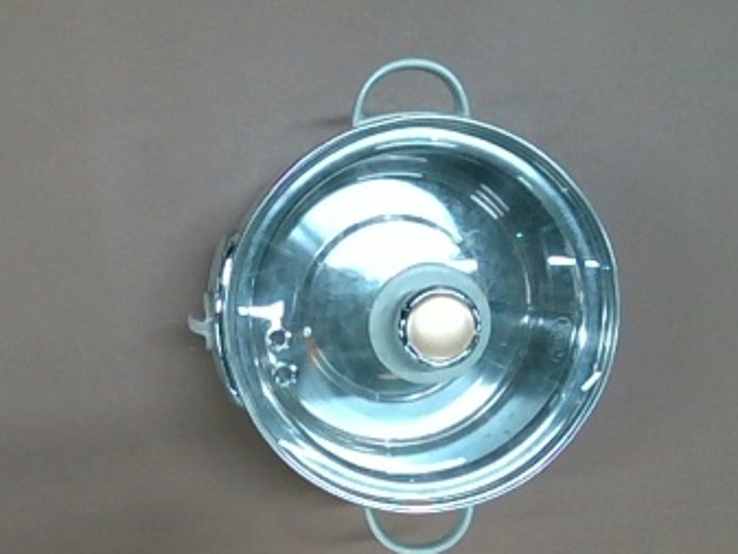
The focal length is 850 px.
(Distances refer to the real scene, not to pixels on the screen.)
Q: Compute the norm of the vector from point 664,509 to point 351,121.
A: Between point 664,509 and point 351,121, the distance is 38.9 cm.
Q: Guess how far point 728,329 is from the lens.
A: From the lens, point 728,329 is about 68.7 cm away.
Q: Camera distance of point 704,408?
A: The distance between the lens and point 704,408 is 68.6 cm.
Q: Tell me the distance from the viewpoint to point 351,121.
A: Seen from the camera, point 351,121 lies at a depth of 64.5 cm.
